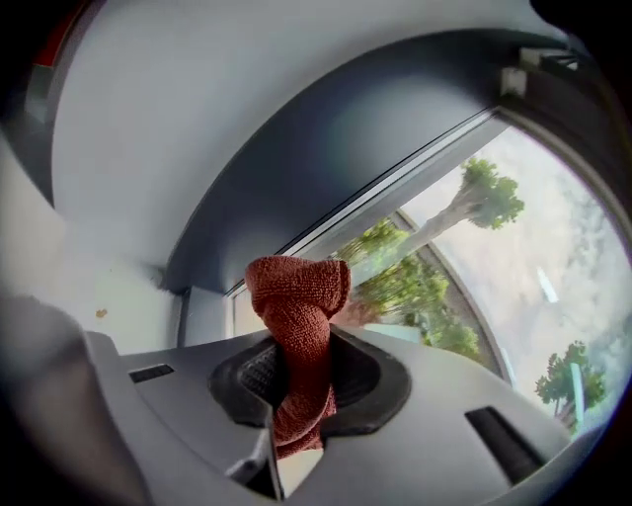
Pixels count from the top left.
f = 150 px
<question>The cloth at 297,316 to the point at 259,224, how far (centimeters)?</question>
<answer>14 cm</answer>
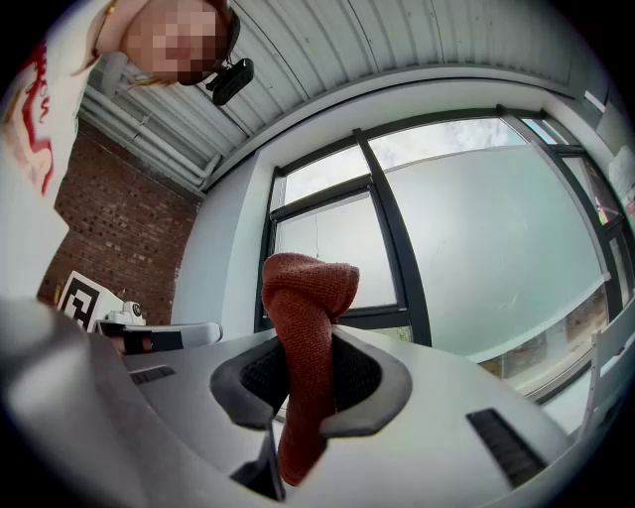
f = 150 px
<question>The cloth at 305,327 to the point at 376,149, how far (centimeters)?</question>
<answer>153 cm</answer>
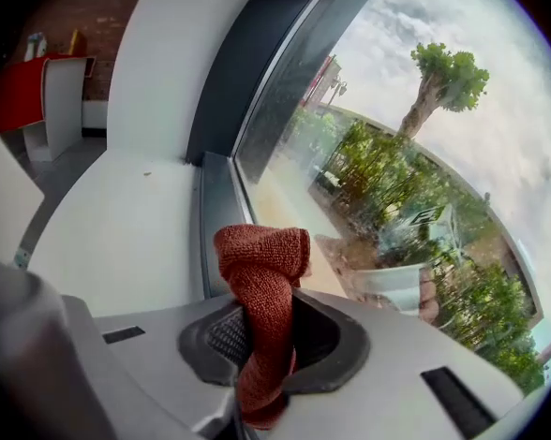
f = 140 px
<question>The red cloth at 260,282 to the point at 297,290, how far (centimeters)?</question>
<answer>3 cm</answer>
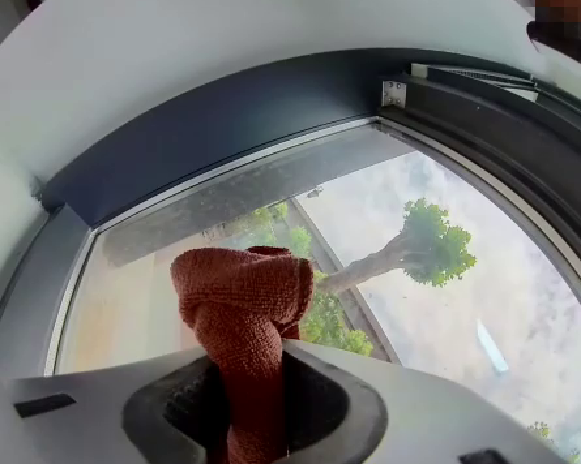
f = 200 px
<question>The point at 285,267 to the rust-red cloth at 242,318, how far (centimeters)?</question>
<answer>3 cm</answer>
